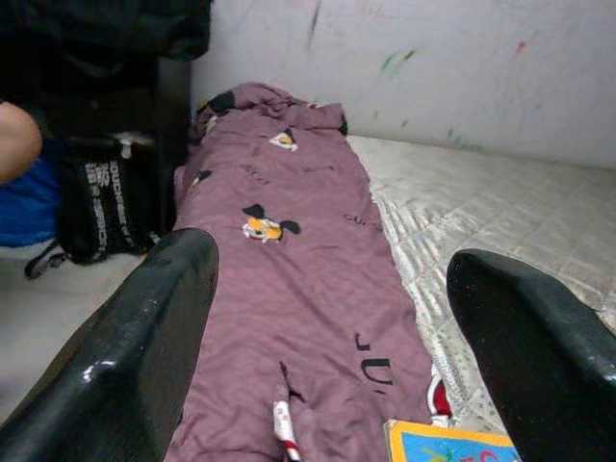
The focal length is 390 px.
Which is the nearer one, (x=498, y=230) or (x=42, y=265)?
(x=498, y=230)

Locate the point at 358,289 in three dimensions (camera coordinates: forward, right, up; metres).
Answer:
(0.650, 0.077, -0.098)

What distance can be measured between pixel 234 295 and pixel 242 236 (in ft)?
0.574

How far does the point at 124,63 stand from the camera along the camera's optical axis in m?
0.915

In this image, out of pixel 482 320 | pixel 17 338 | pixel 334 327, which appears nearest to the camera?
pixel 482 320

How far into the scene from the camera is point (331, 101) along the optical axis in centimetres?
140.0

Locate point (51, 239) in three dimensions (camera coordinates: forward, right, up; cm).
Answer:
(120.8, -81.1, -2.9)

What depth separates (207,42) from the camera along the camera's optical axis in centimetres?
102.0

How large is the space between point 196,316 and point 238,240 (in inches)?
25.84

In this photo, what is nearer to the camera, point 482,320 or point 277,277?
point 482,320

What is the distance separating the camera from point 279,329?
55.0 cm

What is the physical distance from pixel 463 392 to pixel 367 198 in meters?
0.517

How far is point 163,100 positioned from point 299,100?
1.620 ft

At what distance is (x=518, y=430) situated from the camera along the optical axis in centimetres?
7.4

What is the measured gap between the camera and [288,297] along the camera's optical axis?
61.1 centimetres

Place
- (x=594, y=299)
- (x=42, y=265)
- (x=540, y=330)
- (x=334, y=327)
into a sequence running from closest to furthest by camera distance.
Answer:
(x=540, y=330), (x=334, y=327), (x=594, y=299), (x=42, y=265)

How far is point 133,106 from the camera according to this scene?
100.7 centimetres

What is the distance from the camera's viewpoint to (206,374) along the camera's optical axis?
466mm

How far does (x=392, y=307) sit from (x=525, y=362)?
56.1 centimetres

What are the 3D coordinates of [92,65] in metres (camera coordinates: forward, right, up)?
(0.903, -0.510, 0.382)

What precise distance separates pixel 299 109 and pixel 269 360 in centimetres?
100.4

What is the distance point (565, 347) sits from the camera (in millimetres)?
60

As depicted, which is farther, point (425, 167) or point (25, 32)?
point (425, 167)
